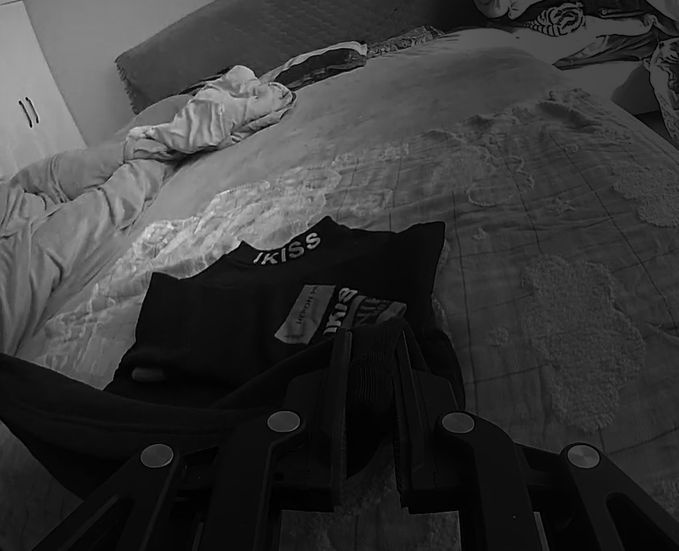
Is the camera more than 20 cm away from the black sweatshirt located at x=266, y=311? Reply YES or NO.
YES
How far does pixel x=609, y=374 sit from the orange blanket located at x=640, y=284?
Roughly 9.2 cm
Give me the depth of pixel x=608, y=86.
Roughly 117.3 cm
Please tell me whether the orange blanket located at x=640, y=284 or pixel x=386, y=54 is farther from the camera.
Pixel x=386, y=54
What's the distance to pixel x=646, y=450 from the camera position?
Roughly 18.0 cm
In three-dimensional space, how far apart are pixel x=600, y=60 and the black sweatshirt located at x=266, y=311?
Roughly 157.7 cm
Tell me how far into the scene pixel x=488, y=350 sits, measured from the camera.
Roughly 28.7 cm
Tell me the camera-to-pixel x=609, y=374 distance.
Roughly 23.0 cm
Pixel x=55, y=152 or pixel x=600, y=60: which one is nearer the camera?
Pixel x=600, y=60
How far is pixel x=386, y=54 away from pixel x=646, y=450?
Roughly 179.0 cm
